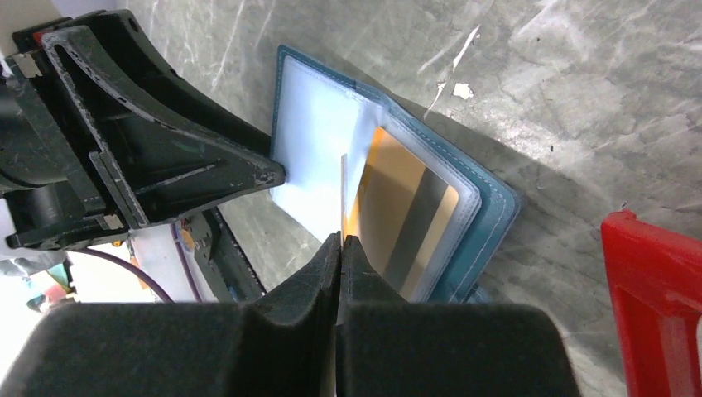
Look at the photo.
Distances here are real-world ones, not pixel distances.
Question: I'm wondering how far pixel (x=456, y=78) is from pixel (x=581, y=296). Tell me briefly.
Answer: Just about 9.2 centimetres.

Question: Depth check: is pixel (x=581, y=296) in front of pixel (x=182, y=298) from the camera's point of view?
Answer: yes

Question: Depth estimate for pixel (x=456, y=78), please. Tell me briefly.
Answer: Maybe 14.1 centimetres.

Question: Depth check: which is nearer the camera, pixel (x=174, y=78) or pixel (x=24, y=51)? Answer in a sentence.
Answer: That would be pixel (x=24, y=51).

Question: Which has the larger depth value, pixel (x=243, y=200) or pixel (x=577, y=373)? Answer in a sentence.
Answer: I'd go with pixel (x=243, y=200).

